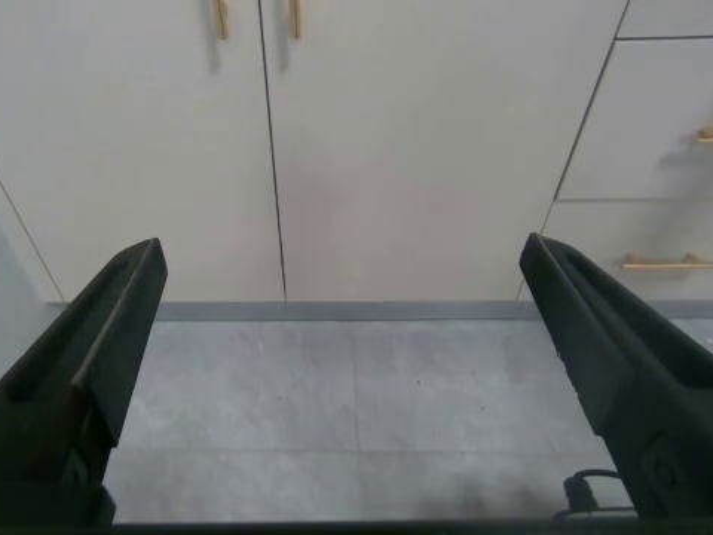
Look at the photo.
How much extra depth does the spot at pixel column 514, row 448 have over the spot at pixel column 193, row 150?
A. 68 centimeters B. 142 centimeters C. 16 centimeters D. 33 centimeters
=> C
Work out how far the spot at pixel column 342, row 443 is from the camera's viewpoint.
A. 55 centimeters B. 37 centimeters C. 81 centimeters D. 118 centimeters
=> C
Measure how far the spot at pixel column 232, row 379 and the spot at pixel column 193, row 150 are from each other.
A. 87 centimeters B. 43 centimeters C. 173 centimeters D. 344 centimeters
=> B
